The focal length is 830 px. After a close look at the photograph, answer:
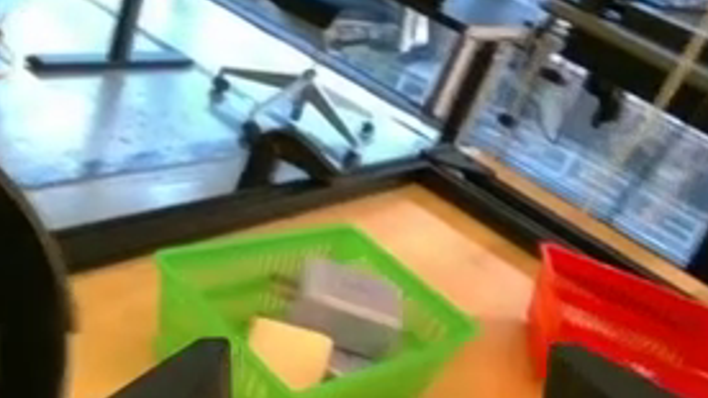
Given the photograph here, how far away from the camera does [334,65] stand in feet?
12.20

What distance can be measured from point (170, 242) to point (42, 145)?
1.97 m

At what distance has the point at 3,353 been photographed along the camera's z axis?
0.21 m

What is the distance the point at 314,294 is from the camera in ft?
1.40

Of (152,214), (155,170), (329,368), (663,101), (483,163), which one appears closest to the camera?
(329,368)

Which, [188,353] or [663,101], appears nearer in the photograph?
[188,353]

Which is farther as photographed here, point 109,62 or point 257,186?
point 109,62

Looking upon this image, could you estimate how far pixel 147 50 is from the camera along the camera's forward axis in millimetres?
3252

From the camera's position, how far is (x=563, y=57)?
3.953ft

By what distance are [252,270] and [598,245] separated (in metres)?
0.41

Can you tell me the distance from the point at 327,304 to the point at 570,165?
255.3cm

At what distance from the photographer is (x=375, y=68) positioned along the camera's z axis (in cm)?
372.3

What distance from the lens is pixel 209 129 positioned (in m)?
2.85

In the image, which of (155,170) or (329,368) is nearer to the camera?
(329,368)

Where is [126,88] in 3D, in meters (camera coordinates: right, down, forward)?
(-0.797, -0.383, 2.879)

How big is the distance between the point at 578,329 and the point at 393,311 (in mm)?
145

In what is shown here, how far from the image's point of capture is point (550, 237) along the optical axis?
0.74 meters

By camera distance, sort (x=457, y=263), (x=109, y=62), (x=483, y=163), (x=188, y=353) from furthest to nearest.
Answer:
(x=109, y=62) → (x=483, y=163) → (x=457, y=263) → (x=188, y=353)

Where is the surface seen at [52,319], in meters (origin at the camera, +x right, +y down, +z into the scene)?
(-0.073, 0.029, 0.196)

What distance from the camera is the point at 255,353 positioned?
36.8cm

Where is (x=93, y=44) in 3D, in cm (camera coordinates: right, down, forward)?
(-98.2, -57.7, 309.2)

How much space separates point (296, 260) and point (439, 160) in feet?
1.10

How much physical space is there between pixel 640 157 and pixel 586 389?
2.83 meters
